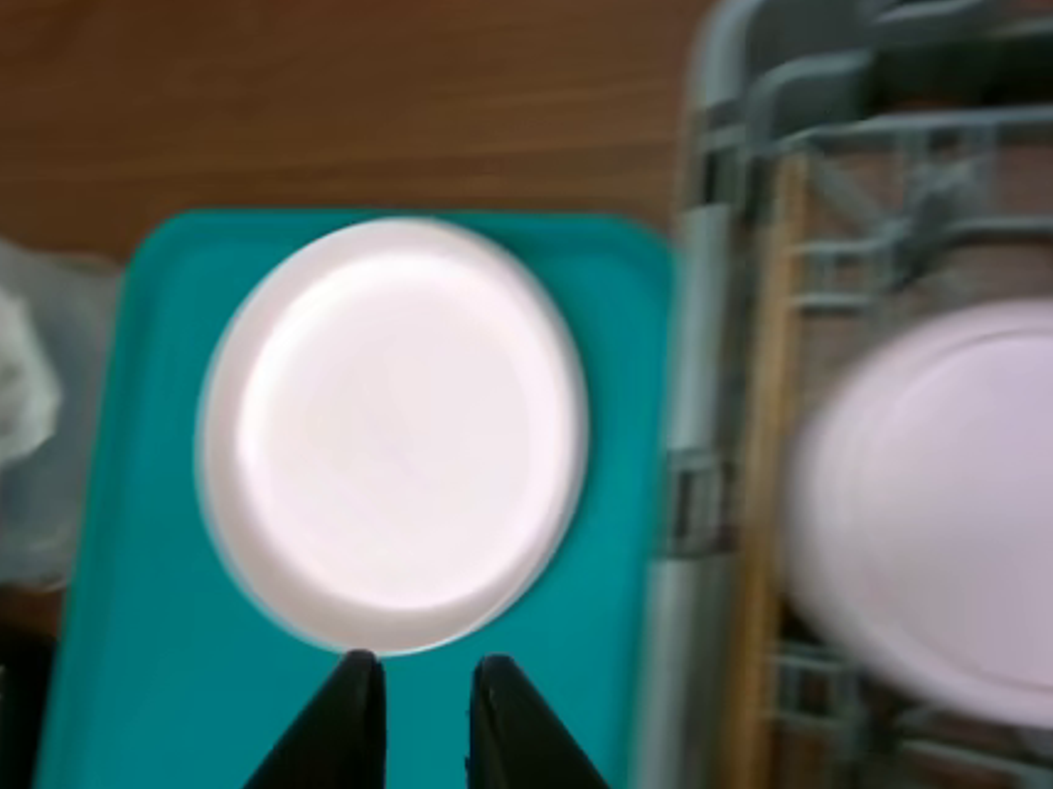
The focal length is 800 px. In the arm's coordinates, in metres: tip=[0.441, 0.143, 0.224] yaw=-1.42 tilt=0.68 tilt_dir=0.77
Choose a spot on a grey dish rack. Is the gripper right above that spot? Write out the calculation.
Grey dish rack: pixel (941, 82)
Spot straight below the gripper: (682, 559)
Error right in the image: about 0.088 m
Error up in the image: about 0.155 m
Image right, in the arm's axes = (cos(yaw), sin(yaw)) = (cos(-1.42), sin(-1.42)) = (0.150, -0.989)
Image up, in the arm's axes = (-sin(yaw), cos(yaw)) = (0.989, 0.150)
Move = error right * image right + error up * image up = 0.088 * (0.150, -0.989) + 0.155 * (0.989, 0.150) = (0.166, -0.064) m
Target = tip + move = (0.441, 0.143) + (0.166, -0.064) = (0.607, 0.079) m
Length of the move = sqrt(0.166^2 + (-0.064)^2) = 0.178 m
Lined up (within 0.02 m)? 0.178 >= 0.02, so no
